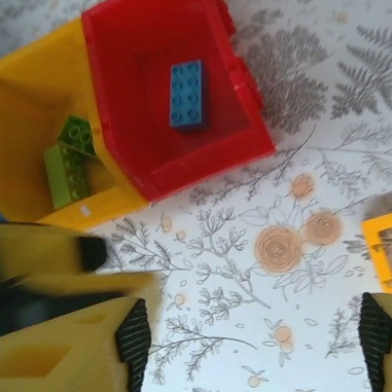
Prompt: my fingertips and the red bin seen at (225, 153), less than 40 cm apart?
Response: Yes

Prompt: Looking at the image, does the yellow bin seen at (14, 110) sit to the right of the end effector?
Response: No

